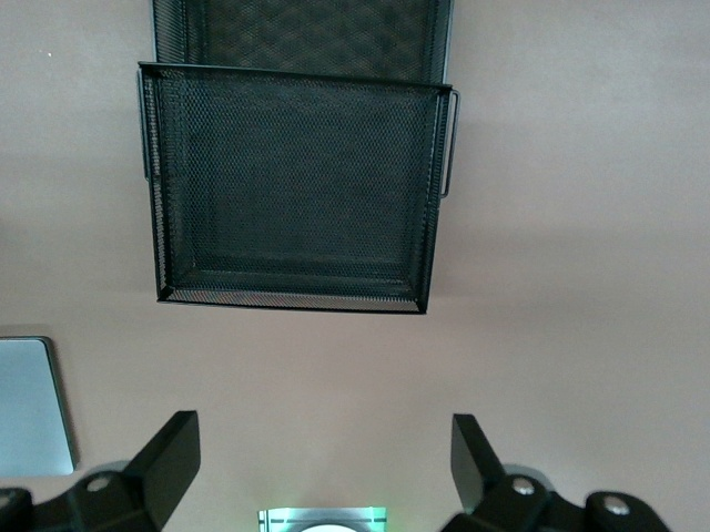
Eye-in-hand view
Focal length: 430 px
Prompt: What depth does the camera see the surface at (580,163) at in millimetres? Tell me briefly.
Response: About 515 millimetres.

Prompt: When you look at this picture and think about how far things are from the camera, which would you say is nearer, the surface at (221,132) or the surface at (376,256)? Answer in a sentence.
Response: That's the surface at (221,132).

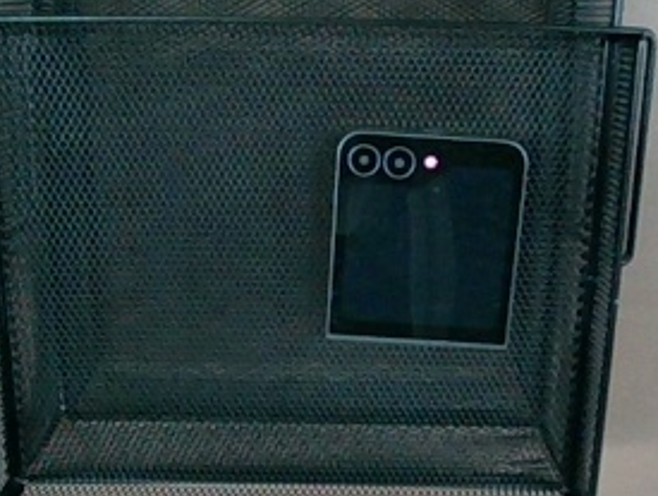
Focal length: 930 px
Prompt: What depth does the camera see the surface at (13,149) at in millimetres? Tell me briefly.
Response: About 367 millimetres.

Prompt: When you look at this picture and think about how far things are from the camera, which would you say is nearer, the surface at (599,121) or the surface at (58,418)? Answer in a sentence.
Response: That's the surface at (599,121).

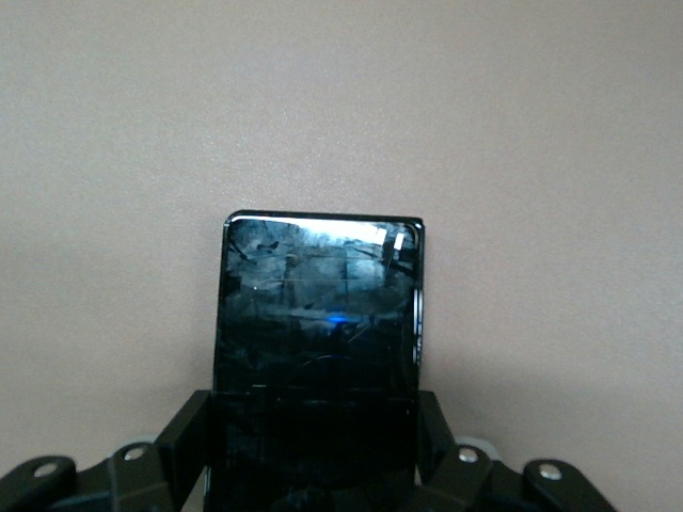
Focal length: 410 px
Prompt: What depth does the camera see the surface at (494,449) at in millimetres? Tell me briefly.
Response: About 146 millimetres.

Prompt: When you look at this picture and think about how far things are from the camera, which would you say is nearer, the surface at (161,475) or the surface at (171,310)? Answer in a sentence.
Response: That's the surface at (161,475).

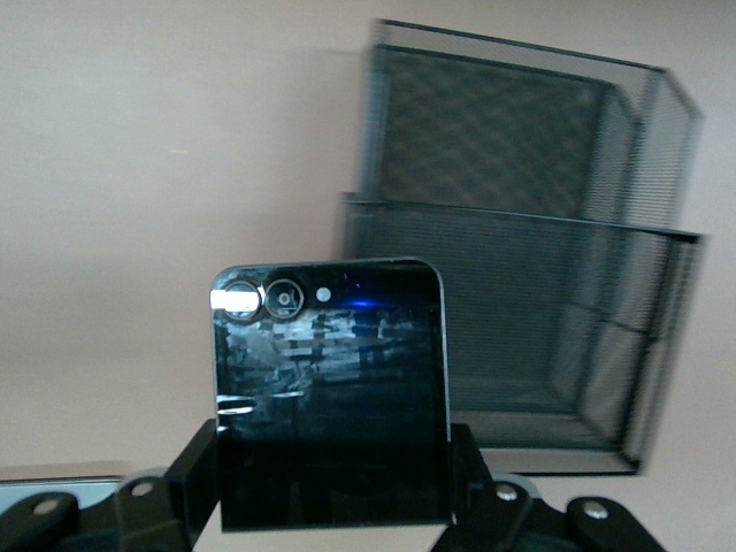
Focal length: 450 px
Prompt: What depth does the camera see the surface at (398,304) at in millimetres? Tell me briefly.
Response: About 136 millimetres.

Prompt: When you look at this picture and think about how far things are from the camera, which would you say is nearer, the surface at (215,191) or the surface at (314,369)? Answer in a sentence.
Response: That's the surface at (314,369).

